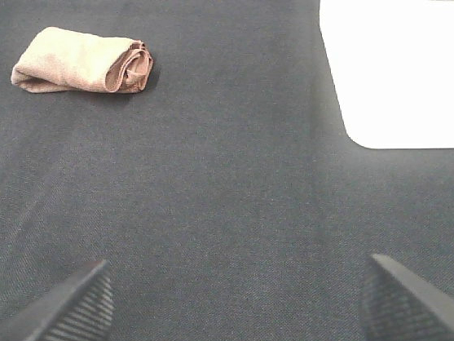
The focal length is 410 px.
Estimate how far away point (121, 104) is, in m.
0.540
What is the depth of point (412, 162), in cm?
44.7
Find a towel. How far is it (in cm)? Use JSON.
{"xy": [63, 60], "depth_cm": 54.0}
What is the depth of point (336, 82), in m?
0.535
